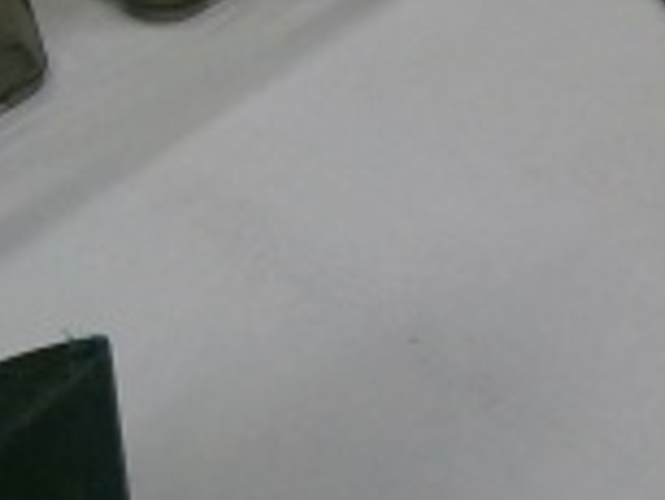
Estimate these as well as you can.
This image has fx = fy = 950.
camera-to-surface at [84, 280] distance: 177 mm
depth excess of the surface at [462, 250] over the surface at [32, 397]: 104 mm
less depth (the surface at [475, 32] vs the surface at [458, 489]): The surface at [458, 489]
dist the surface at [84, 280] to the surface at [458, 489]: 77 mm
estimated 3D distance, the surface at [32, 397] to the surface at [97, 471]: 10 mm
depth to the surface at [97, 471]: 81 mm
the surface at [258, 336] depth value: 167 mm
